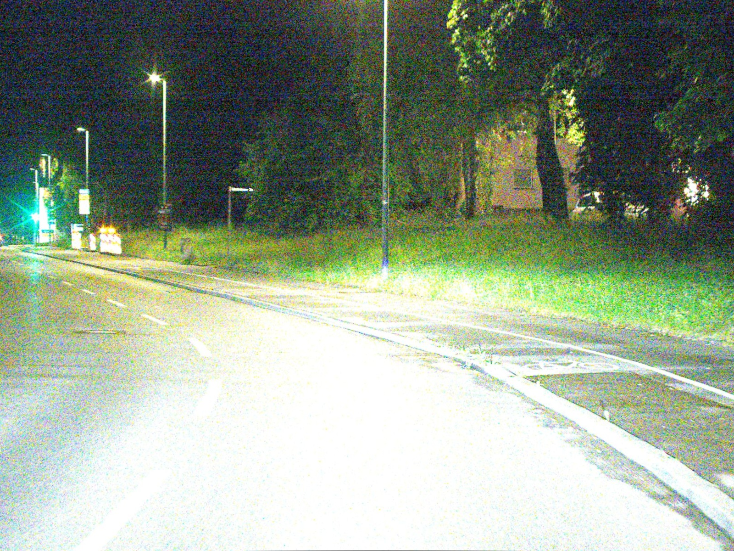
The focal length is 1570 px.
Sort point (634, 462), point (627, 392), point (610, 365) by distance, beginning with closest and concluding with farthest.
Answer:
point (634, 462) → point (627, 392) → point (610, 365)

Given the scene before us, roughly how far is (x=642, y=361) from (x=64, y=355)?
6.20m

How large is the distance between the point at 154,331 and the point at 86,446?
10.6m

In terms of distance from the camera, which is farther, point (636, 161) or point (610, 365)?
point (636, 161)

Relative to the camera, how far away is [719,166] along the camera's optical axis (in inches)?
1478

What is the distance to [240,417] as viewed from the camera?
39.8ft

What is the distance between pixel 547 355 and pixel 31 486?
9.45m

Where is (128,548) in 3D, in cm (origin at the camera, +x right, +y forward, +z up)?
(-110, 726, -125)

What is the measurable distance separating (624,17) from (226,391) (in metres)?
23.6

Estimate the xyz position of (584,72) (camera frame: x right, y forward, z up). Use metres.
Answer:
(4.62, 33.42, 4.28)

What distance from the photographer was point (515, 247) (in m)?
34.2

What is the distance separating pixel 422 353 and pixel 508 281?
1096 centimetres

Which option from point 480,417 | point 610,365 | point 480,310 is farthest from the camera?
point 480,310

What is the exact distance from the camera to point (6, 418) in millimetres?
11575

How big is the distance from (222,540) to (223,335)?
518 inches

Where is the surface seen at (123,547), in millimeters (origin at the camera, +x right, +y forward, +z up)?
(-1128, 7290, -1248)

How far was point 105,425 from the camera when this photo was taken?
11461 mm

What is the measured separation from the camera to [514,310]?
25.6 m

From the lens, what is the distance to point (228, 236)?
221 ft

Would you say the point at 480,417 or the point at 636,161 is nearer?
the point at 480,417

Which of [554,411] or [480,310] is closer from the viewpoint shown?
[554,411]

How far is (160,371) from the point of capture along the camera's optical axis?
1554cm

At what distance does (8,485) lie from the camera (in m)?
8.80
